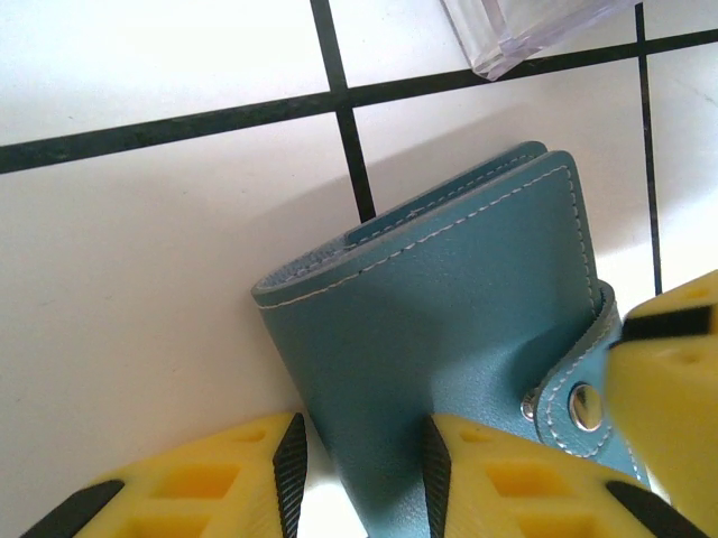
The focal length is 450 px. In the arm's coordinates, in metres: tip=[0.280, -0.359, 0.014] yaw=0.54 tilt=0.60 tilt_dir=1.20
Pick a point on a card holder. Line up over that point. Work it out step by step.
Card holder: at (449, 336)
Where the gripper would land: (363, 433)
Gap right in the image ≈ 0.014 m
Gap up in the image ≈ 0.022 m
Image right, in the arm's axes = (cos(yaw), sin(yaw)) = (cos(0.54), sin(0.54)) = (0.858, 0.514)
Image up, in the arm's axes = (-sin(yaw), cos(yaw)) = (-0.514, 0.858)
Move = gap right × image right + gap up × image up = 0.014 × (0.858, 0.514) + 0.022 × (-0.514, 0.858) = (0.001, 0.026) m
Target = tip + move = (0.280, -0.359) + (0.001, 0.026) = (0.281, -0.333) m
Distance to move = √(0.001² + 0.026²) = 0.026 m
Lined up before moving (within 0.02 m)? 0.026 ≥ 0.02, so no
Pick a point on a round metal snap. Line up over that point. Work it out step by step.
Round metal snap: at (581, 406)
Where the gripper would land: (363, 433)
Gap right in the image ≈ 0.044 m
Gap up in the image ≈ 0.005 m
Image right, in the arm's axes = (cos(yaw), sin(yaw)) = (cos(0.54), sin(0.54)) = (0.858, 0.514)
Image up, in the arm's axes = (-sin(yaw), cos(yaw)) = (-0.514, 0.858)
Move = gap right × image right + gap up × image up = 0.044 × (0.858, 0.514) + 0.005 × (-0.514, 0.858) = (0.035, 0.027) m
Target = tip + move = (0.280, -0.359) + (0.035, 0.027) = (0.315, -0.332) m
Distance to move = √(0.035² + 0.027²) = 0.044 m
Lined up before moving (within 0.02 m)? 0.044 ≥ 0.02, so no
